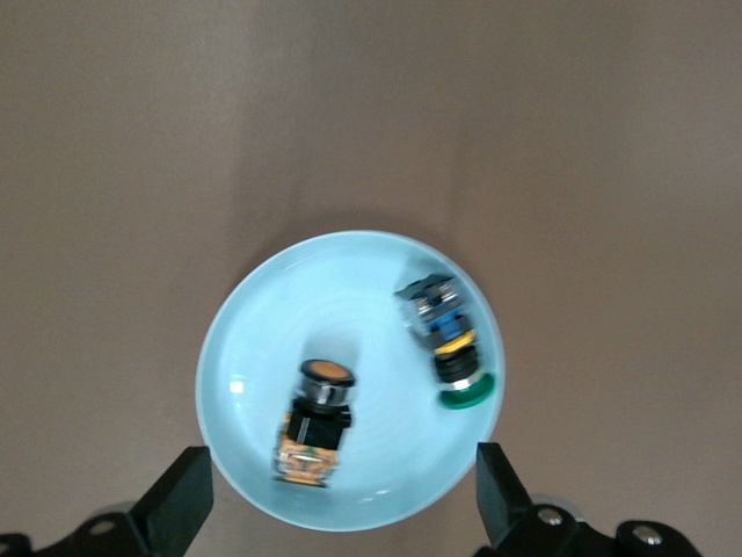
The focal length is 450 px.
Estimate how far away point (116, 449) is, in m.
0.263
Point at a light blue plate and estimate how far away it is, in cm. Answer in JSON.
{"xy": [318, 301], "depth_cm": 27.4}
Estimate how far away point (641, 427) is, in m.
0.333
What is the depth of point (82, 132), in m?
0.243
